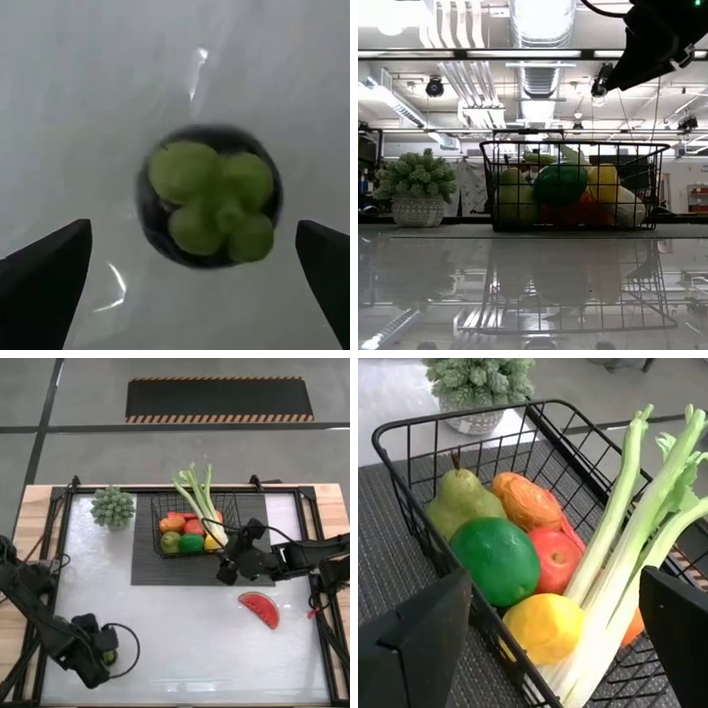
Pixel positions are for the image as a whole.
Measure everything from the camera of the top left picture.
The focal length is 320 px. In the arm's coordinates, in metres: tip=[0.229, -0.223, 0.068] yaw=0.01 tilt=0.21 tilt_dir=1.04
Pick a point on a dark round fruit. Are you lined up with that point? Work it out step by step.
Dark round fruit: pixel (208, 206)
Going straight down, the gripper lands at: (185, 214)
Gap right in the image ≈ 0.010 m
Gap up in the image ≈ 0.003 m
Image right, in the arm's axes = (cos(yaw), sin(yaw)) = (cos(0.01), sin(0.01)) = (1.000, 0.010)
Image up, in the arm's axes = (-sin(yaw), cos(yaw)) = (-0.010, 1.000)
Move = gap right × image right + gap up × image up = 0.010 × (1.000, 0.010) + 0.003 × (-0.010, 1.000) = (0.010, 0.003) m
Target = tip + move = (0.229, -0.223) + (0.010, 0.003) = (0.239, -0.220) m
Distance to move = √(0.010² + 0.003²) = 0.010 m
Lined up (within 0.02 m)? 0.010 < 0.02, so yes
